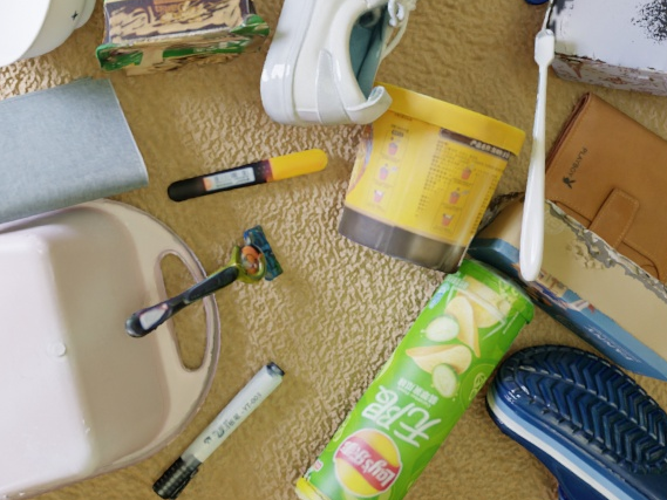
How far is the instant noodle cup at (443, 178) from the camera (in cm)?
78.4
